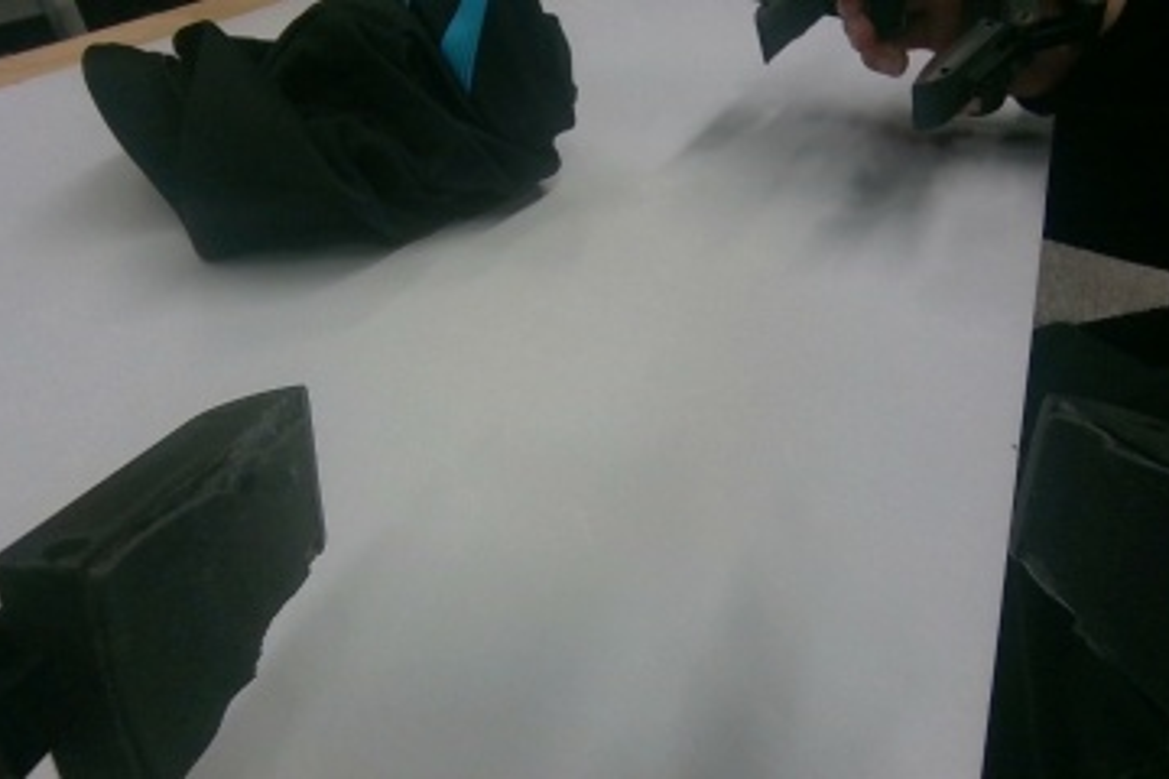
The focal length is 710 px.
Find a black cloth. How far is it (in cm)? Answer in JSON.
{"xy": [326, 137], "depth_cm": 24.5}
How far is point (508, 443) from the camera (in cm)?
21.4
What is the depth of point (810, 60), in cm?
46.6
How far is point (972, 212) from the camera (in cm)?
33.6
